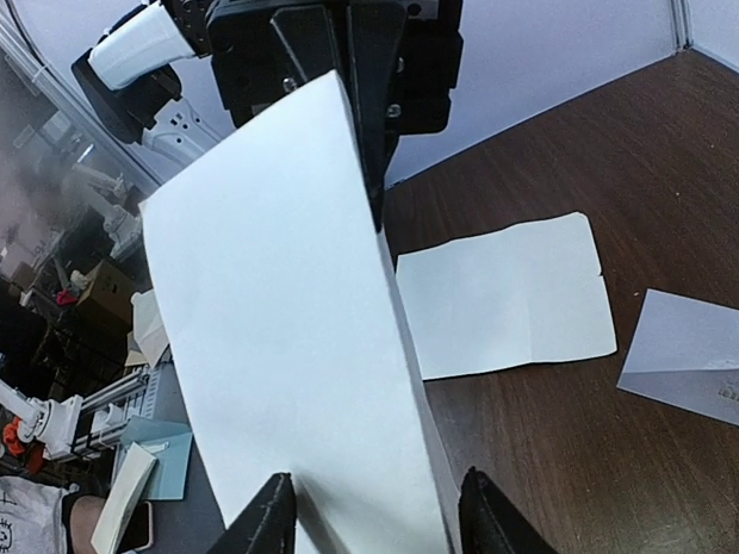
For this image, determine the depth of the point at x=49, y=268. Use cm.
259.8 cm
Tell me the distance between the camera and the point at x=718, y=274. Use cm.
30.3 cm
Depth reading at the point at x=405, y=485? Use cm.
7.9 cm
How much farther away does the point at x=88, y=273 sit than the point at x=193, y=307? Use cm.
243.4 cm
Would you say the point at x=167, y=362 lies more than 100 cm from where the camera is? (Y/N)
N
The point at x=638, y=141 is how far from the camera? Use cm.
44.9 cm
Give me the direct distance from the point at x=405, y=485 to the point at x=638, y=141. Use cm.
56.6 cm
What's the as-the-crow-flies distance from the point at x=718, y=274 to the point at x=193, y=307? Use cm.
44.8 cm
